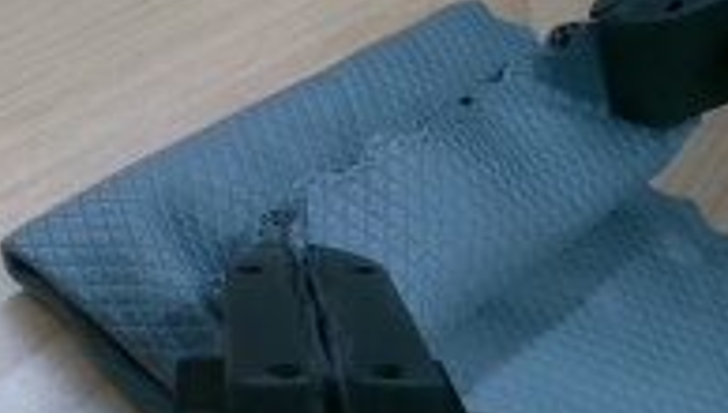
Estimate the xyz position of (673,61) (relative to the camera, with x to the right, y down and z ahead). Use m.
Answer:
(0.050, -0.024, 0.149)

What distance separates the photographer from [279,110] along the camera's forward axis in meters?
0.15

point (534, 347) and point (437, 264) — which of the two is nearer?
point (437, 264)

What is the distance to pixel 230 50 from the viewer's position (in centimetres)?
18.7

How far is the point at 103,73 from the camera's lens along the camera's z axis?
0.561ft

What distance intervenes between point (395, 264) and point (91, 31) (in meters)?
0.10

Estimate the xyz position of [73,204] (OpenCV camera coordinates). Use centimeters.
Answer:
(-4.3, 0.0, 11.5)

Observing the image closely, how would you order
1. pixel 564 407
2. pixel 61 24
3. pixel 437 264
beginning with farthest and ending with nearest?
pixel 61 24, pixel 564 407, pixel 437 264

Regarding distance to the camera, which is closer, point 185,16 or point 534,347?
point 534,347

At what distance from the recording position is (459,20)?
190 millimetres

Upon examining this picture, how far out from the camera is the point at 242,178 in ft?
0.44

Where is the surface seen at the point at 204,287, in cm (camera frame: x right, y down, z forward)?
(-2.2, 1.1, 11.1)

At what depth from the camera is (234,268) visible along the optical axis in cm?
9.7

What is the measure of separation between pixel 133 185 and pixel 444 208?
0.05m

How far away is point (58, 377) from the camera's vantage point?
0.12 m

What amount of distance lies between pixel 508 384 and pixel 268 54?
93 mm

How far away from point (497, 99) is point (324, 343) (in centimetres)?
7.1

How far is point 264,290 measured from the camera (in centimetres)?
9.3

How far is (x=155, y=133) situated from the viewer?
6.48 inches

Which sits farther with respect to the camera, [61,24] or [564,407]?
[61,24]

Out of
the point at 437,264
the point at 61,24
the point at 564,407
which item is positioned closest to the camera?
the point at 437,264

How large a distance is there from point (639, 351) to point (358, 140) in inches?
2.50

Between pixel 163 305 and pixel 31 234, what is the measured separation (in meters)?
0.02
